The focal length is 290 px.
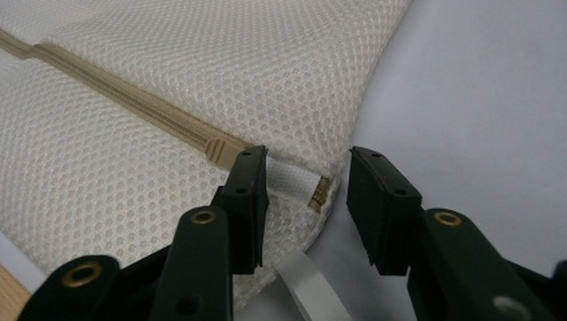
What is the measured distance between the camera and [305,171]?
0.328ft

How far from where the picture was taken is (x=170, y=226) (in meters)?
0.099

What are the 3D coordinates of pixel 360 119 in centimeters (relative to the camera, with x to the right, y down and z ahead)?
(3.0, -1.6, 11.3)

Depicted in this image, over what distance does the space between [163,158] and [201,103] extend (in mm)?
27

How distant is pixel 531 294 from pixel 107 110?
6.23 inches

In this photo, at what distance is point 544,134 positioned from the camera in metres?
0.112

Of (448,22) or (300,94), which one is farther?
(448,22)

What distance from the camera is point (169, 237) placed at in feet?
0.321

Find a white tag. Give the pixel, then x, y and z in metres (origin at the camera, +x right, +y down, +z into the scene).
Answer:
[288,179], at (0.002, 0.007, 0.100)

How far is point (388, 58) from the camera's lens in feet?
0.445

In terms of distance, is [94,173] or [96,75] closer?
[94,173]

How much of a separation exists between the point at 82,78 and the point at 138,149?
67 millimetres

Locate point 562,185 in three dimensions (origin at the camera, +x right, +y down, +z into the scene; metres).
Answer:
(0.099, 0.009, 0.102)

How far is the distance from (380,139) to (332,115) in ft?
0.077

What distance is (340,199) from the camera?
0.336 ft

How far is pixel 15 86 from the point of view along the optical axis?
154 millimetres

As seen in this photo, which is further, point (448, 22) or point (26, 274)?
point (448, 22)

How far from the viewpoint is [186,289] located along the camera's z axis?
4.8cm
